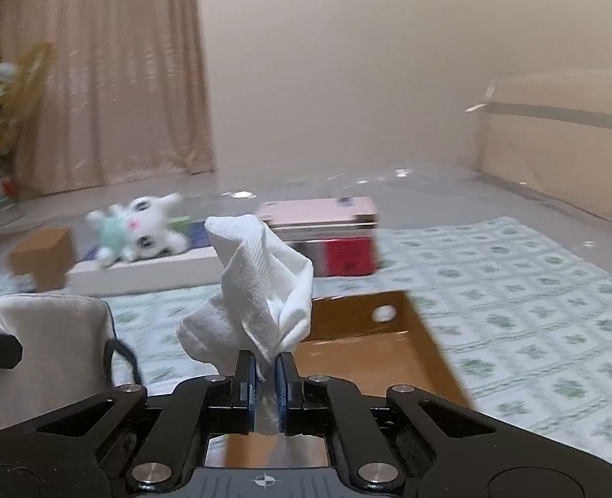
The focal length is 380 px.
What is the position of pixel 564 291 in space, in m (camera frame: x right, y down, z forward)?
(0.491, 0.071, 0.610)

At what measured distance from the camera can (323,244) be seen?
713 mm

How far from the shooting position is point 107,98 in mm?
1966

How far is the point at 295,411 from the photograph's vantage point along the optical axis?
0.094 m

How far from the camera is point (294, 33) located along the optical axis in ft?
4.581

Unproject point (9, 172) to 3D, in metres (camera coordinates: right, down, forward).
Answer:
(-1.849, -0.517, 1.886)

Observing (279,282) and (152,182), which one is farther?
(152,182)

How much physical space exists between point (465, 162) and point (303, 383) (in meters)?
1.803

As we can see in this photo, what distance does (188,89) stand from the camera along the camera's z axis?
199.8 cm

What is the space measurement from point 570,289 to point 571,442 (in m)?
0.401

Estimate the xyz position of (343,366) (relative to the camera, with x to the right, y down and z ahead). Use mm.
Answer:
(48, 144, 463)

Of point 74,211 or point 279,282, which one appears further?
point 74,211

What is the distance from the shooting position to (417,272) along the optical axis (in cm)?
71.1

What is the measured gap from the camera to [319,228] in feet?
2.323

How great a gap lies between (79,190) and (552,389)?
98.14 inches

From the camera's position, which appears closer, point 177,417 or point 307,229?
point 177,417

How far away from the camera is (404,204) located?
1190mm

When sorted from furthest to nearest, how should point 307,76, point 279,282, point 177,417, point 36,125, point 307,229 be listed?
point 36,125
point 307,76
point 307,229
point 279,282
point 177,417

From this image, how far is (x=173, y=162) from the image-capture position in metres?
2.190

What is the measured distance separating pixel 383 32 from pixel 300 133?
0.588 metres

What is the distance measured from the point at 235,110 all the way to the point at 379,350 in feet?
4.083

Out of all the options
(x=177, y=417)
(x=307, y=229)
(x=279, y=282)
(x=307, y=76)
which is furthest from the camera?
(x=307, y=76)

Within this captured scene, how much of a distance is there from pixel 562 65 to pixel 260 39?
1.183 metres
